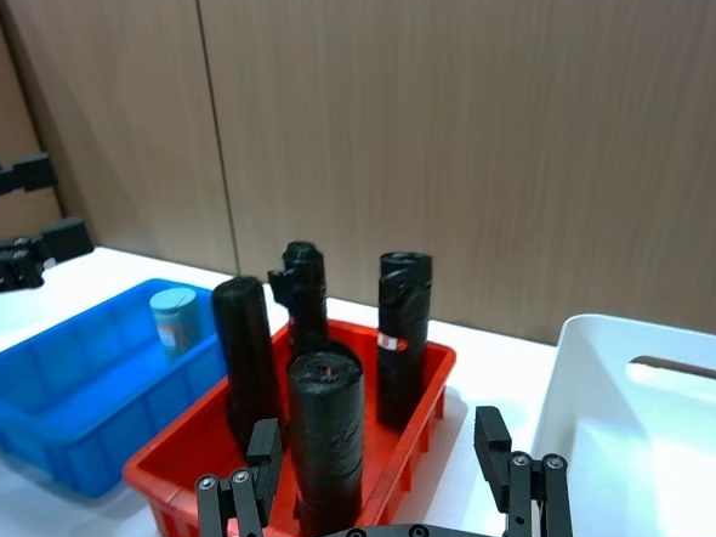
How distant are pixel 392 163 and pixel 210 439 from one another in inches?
14.30

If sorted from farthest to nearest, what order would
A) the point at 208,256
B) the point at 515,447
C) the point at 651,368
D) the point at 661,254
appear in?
the point at 208,256 > the point at 651,368 > the point at 661,254 > the point at 515,447

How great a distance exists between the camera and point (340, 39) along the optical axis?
0.547 metres

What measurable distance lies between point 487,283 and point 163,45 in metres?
0.537

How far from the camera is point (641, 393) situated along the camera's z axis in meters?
0.411

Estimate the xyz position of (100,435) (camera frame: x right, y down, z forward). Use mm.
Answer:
(-203, 132, 374)

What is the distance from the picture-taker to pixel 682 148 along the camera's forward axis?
0.439 metres

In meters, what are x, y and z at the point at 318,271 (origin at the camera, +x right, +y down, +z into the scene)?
(-0.036, 0.003, 0.442)

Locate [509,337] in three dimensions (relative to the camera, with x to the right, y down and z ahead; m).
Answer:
(0.191, 0.087, 0.598)

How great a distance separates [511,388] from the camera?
1.663ft

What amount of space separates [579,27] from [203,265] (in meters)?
0.623

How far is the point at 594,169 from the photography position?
1.575 feet

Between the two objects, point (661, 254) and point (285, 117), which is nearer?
point (661, 254)

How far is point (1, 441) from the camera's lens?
0.424 metres

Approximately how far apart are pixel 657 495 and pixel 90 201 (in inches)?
36.10

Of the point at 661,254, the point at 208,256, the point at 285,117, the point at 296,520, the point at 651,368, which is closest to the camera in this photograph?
the point at 296,520

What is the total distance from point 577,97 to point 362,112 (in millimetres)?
235

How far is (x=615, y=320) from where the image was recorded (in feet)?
1.304

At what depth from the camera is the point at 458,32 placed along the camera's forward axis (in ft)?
1.602

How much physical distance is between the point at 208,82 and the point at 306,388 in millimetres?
531

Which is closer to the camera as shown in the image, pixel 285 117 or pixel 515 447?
pixel 515 447

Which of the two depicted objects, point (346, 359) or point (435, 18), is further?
point (435, 18)

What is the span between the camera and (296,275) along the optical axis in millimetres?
437
